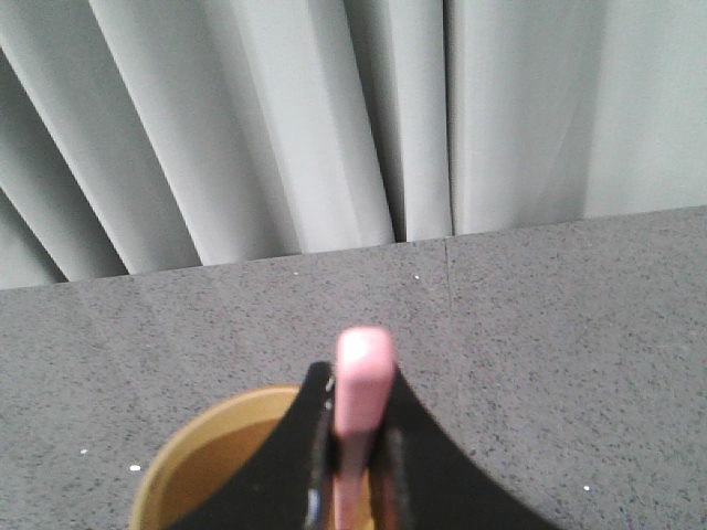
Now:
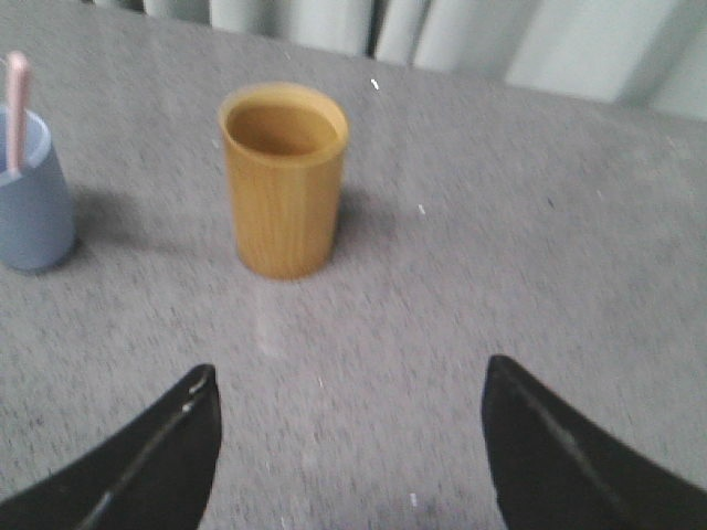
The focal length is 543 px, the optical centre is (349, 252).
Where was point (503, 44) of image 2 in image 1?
[567, 173]
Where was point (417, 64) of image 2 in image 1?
[462, 231]
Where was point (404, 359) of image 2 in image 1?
out of view
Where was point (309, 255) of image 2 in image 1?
out of view
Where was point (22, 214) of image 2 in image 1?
out of view
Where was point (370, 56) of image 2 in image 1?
[400, 239]
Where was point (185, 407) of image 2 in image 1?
on the gripper
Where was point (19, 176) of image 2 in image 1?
out of view
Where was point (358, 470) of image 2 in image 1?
out of view
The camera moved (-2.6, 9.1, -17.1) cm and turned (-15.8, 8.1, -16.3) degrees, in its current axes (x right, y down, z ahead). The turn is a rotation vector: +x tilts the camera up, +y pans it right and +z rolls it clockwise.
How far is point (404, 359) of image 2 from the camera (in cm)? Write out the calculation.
In image 1: out of view, so can't triangulate
Estimated depth: about 39.2 cm
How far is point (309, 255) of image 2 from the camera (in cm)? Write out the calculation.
In image 1: out of view, so can't triangulate
Estimated depth: about 40.5 cm
